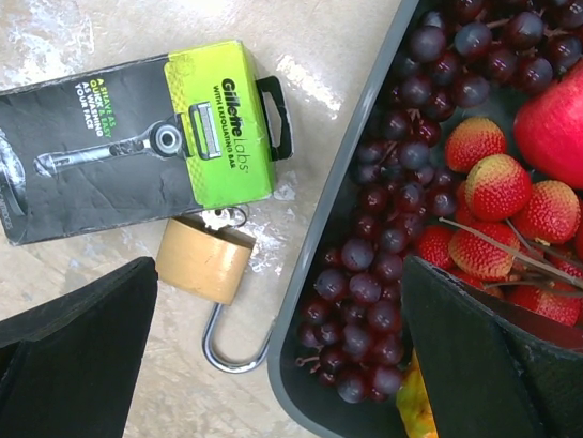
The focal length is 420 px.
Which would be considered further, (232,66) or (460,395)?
(232,66)

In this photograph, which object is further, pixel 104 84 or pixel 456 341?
pixel 104 84

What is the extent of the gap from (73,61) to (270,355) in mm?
251

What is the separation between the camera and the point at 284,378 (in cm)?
28.7

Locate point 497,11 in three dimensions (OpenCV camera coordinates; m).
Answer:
(0.119, -0.120, 0.241)

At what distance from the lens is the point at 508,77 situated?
0.797 feet

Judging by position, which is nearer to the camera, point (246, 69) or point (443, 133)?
point (246, 69)

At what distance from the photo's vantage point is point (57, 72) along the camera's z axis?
0.30 metres

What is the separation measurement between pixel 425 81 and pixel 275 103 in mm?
92

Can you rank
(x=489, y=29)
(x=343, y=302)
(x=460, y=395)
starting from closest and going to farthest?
(x=460, y=395), (x=489, y=29), (x=343, y=302)

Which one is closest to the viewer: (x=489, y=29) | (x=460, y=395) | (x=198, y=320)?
(x=460, y=395)

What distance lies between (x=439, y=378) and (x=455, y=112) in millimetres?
223

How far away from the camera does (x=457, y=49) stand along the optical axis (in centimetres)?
24.3

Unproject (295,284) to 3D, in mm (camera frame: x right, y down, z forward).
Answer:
(2, 41, 265)

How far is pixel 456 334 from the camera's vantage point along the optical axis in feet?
0.34

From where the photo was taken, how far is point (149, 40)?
0.29 metres

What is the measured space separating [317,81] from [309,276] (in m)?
0.14

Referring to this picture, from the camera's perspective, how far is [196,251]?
1.021ft

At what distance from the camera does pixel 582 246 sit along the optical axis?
25.0cm

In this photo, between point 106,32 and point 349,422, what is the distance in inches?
12.94

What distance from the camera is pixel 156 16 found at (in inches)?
11.42

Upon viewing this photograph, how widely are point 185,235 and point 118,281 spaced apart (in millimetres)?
196

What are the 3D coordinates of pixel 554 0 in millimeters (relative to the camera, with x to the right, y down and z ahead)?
(146, -121, 233)
